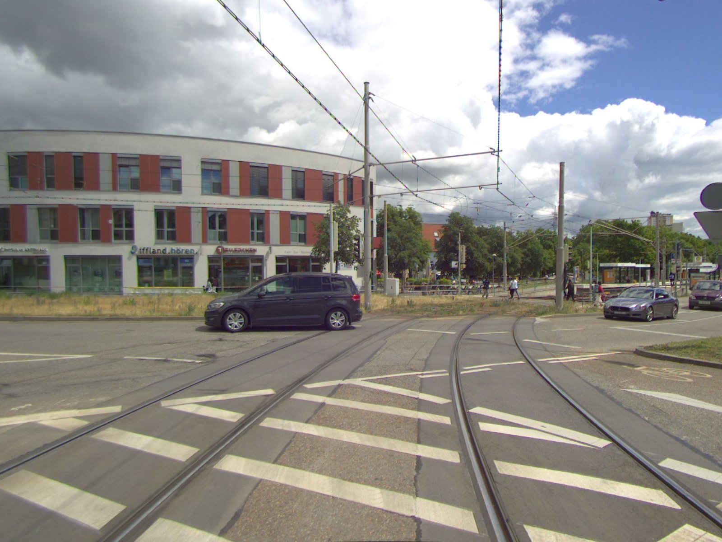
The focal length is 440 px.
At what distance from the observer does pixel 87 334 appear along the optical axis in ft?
39.1

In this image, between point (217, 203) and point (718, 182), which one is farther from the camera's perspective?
point (217, 203)

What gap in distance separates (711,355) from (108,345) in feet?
41.0

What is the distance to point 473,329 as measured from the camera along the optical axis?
13.5 meters

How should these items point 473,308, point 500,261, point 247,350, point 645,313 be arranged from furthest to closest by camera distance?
1. point 500,261
2. point 473,308
3. point 645,313
4. point 247,350

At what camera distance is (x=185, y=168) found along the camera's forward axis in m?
38.1

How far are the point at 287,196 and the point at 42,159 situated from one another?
1902 cm

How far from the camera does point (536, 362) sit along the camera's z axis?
26.8 feet

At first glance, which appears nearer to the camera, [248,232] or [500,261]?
[248,232]

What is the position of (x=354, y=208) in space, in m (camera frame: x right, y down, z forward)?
(-0.59, -6.13, 45.81)

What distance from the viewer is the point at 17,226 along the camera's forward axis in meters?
37.1

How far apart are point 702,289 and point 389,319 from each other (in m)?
23.6

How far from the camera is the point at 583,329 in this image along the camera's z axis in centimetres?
1409

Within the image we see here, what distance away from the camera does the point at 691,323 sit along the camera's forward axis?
17.3 m

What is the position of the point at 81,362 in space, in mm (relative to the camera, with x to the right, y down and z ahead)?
(-4979, 1563, 8288)

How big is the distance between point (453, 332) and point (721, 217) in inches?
272

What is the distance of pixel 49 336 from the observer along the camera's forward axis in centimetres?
1163

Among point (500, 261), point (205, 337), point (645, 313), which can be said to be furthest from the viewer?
point (500, 261)

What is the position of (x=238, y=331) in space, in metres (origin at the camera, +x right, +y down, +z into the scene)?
(-3.41, 1.61, 12.62)

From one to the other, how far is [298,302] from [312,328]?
1.11m

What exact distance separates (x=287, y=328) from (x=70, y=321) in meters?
7.15

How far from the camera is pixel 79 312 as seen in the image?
15384mm

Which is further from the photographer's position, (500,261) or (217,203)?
(500,261)
